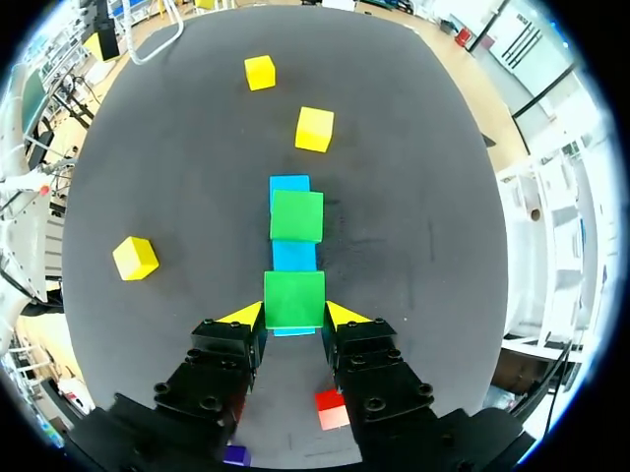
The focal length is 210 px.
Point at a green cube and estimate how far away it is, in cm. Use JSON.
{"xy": [293, 294], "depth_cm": 9.9}
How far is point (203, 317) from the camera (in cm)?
16.0
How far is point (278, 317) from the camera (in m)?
0.10
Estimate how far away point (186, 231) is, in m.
0.17
